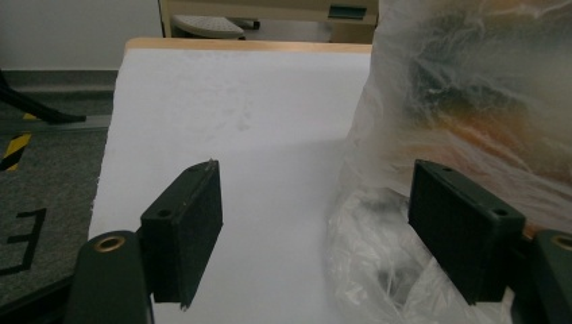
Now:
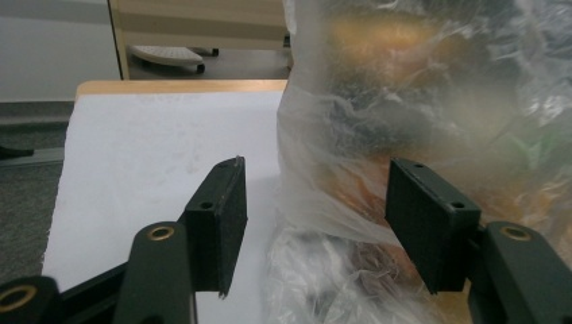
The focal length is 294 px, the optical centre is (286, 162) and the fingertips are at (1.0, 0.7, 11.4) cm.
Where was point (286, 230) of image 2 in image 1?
[355, 194]
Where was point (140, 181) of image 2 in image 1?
[189, 135]
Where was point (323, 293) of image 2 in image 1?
[398, 270]
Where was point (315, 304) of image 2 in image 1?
[390, 281]
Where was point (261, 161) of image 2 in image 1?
[315, 122]
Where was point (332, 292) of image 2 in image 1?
[412, 269]
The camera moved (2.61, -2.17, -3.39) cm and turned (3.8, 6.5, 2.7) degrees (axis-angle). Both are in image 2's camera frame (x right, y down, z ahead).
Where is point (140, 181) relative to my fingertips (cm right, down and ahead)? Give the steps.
Match in image 1: (189, 135)
Lens distortion: small
With the camera's turn undone = (189, 135) rotated by (-3.8, -6.5, -2.7) degrees = (150, 159)
Disparity in y = 159 - 181 = -22 px
Pixels from centre = 159 - 162 = -3 px
Depth = (focal length * move down - pixels from centre * move ahead) / disparity = (294 * (-2.17) - (-3) * (-3.39)) / (-22) = (-637.98 - 10.17) / (-22) = -648.15 / (-22) = 29.5 cm
Right of the camera = (x - centre x) * depth / focal length = (140 - 286) * 29.5 / 294 = -14.6 cm
Down from the camera = (y - centre y) * depth / focal length = (181 - 162) * 29.5 / 294 = 1.9 cm
From the fingertips = (right, down, depth) - fingertips = (-14.6, 1.9, 29.5) - (1.0, 0.7, 11.4) = (-15.6, 1.2, 18.1) cm
If I closed now, would that point be between the fingertips? no
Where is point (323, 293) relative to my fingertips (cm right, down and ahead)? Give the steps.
Match in image 1: (398, 270)
Lens distortion: small
With the camera's turn undone = (398, 270) rotated by (-3.8, -6.5, -2.7) degrees = (369, 284)
Disparity in x = 369 - 323 = 46 px
Pixels from centre = 369 - 286 = 83 px
Depth = (focal length * move right - pixels from centre * move ahead) / disparity = (294 * 2.61 - 83 * (-3.39)) / 46 = (767.34 - (-281.37)) / 46 = 1048.71 / 46 = 22.8 cm
Right of the camera = (x - centre x) * depth / focal length = (323 - 286) * 22.8 / 294 = 2.9 cm
Down from the camera = (y - centre y) * depth / focal length = (293 - 162) * 22.8 / 294 = 10.2 cm
From the fingertips = (right, down, depth) - fingertips = (2.9, 10.2, 22.8) - (1.0, 0.7, 11.4) = (1.9, 9.5, 11.4) cm
If I closed now, would that point be between the fingertips? no
